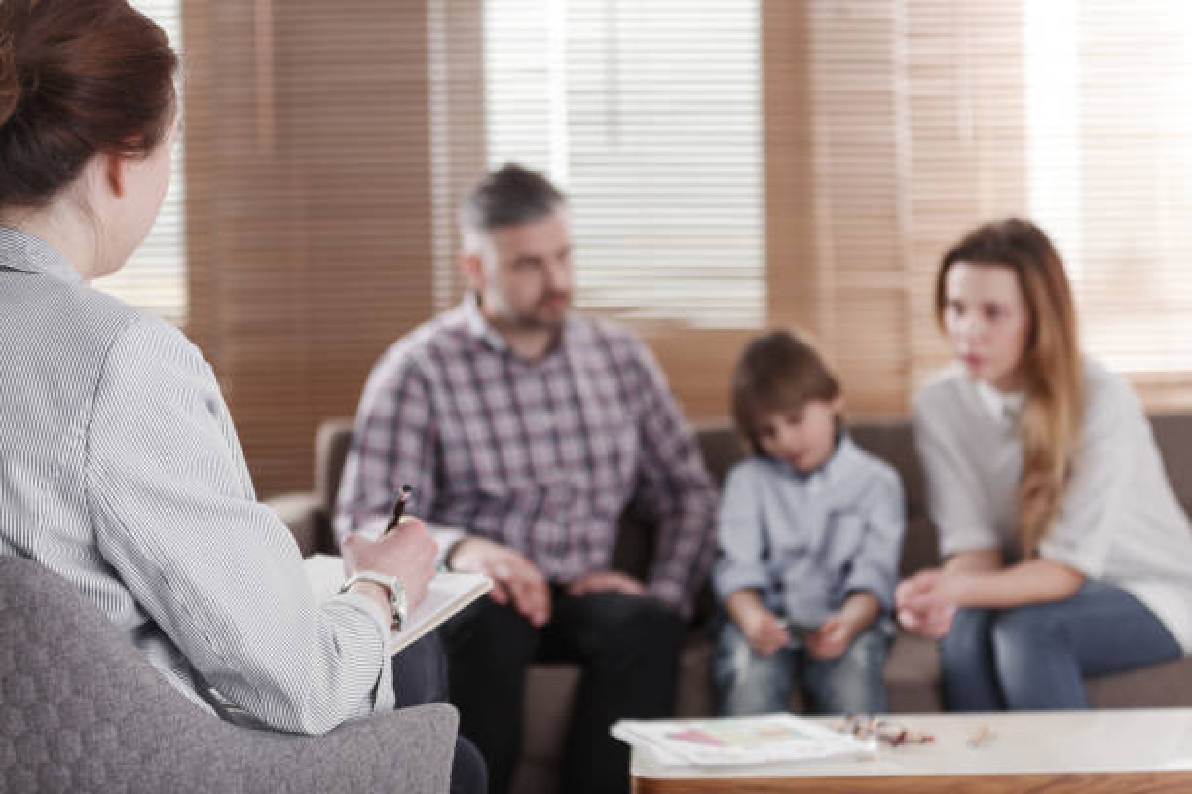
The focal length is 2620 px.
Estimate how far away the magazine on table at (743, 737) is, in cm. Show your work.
Edge pixels: (631, 749), (867, 739)
Actual size: about 30.1 cm
Apparent size = sqrt((867 - 631)^2 + (749 - 739)^2) = 236 px
Distance = focal length * actual size / apparent size = 2620 * 30.1 / 236 = 334.2 cm
